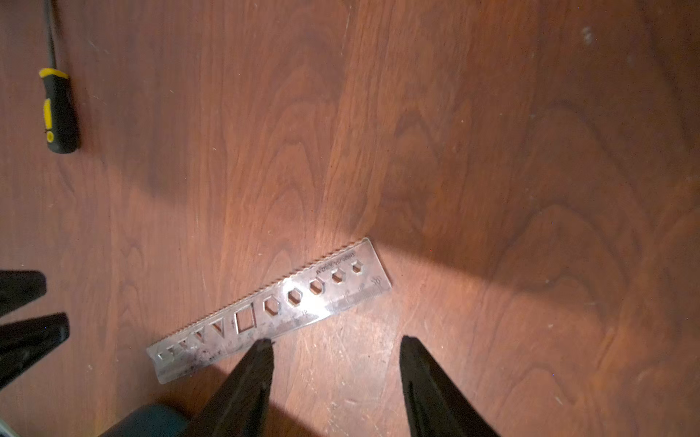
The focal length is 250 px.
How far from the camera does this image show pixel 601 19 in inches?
3.89

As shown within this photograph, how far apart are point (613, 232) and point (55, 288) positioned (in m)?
0.414

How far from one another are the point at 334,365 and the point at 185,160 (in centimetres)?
16.2

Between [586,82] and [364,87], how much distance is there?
95mm

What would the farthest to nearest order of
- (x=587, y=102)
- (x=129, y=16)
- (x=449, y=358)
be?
(x=129, y=16), (x=449, y=358), (x=587, y=102)

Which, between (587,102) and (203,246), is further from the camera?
(203,246)

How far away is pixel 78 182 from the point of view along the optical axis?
206 mm

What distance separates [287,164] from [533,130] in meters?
0.125

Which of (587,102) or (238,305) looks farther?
(238,305)

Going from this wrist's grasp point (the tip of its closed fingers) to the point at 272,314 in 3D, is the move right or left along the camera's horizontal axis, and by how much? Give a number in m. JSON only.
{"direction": "left", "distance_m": 0.046}

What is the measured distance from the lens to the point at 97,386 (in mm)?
234

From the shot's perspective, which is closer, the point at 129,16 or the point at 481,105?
the point at 481,105

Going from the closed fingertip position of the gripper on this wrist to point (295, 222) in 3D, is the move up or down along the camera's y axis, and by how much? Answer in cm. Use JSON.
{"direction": "up", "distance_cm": 4.7}

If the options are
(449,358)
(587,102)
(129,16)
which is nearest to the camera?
(587,102)

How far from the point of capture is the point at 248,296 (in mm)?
168

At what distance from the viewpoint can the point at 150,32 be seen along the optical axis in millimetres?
166

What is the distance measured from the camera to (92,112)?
0.191 metres

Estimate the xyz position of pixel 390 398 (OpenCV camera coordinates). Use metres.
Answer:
(0.030, 0.101, 0.146)

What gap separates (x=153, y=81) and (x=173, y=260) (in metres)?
0.119

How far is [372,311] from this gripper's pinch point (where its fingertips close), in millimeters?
50

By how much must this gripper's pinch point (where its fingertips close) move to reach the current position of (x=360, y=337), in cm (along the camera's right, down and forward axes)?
(1.1, 1.7, 5.1)

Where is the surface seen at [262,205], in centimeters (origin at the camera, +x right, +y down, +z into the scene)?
(-4.9, -0.6, 15.6)

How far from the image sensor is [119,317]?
0.694ft

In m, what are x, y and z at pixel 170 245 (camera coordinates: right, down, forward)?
(-0.127, 0.021, 0.183)

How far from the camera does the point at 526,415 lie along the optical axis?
125 millimetres

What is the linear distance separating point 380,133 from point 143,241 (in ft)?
0.638

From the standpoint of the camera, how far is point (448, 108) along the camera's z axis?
119 millimetres
